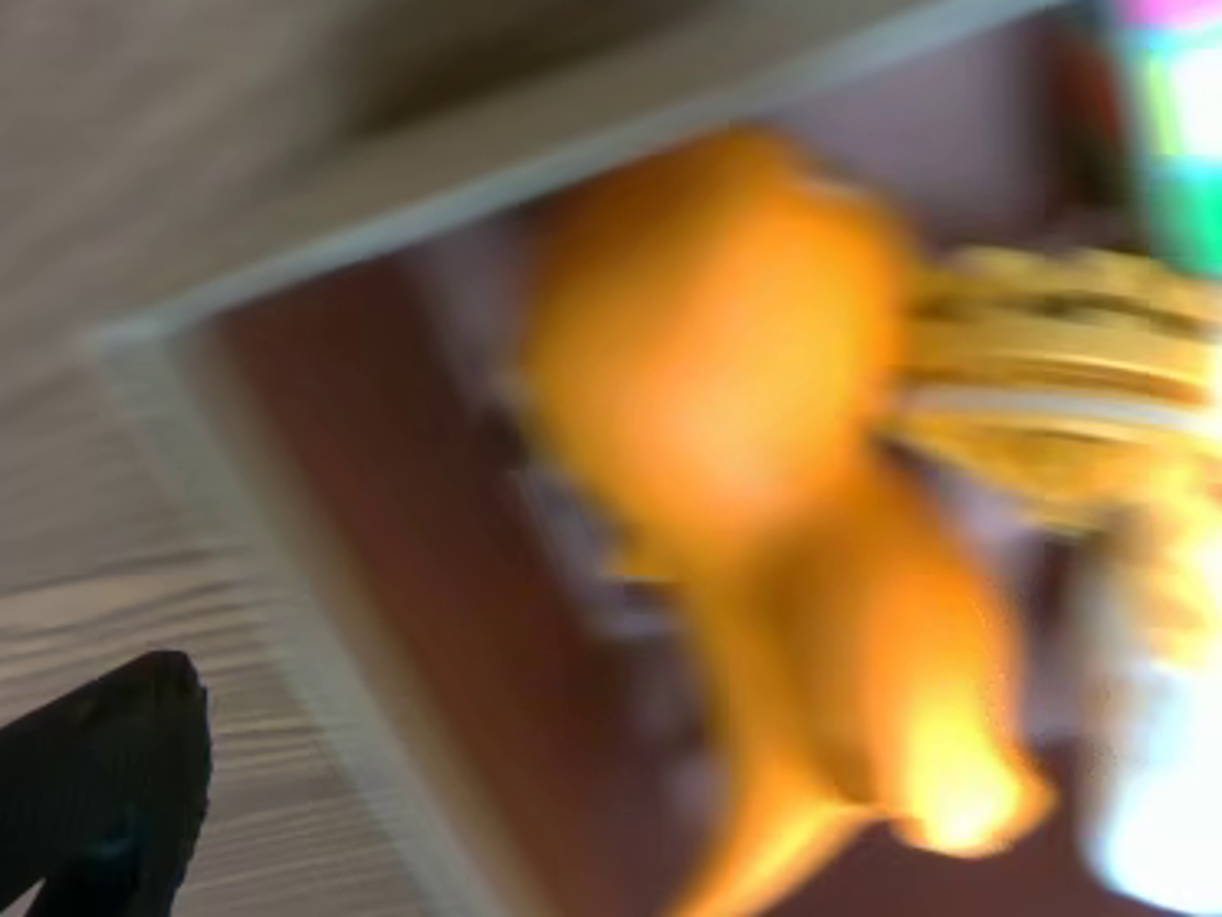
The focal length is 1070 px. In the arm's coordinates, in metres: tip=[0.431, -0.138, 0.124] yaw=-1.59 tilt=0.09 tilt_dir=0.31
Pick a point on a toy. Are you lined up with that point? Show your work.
Toy: at (724, 271)
Where the gripper would land: (740, 388)
Error right in the image ≈ -0.003 m
Error up in the image ≈ 0.017 m
Image right, in the arm's axes = (cos(yaw), sin(yaw)) = (cos(-1.59), sin(-1.59)) = (-0.019, -1.000)
Image up, in the arm's axes = (-sin(yaw), cos(yaw)) = (1.000, -0.019)
Move = error right × image right + error up × image up = -0.003 × (-0.019, -1.000) + 0.017 × (1.000, -0.019) = (0.017, 0.003) m
Target = tip + move = (0.431, -0.138) + (0.017, 0.003) = (0.448, -0.135) m
Distance to move = √(0.017² + 0.003²) = 0.017 m
Lined up (within 0.02 m)? 0.017 < 0.02, so yes
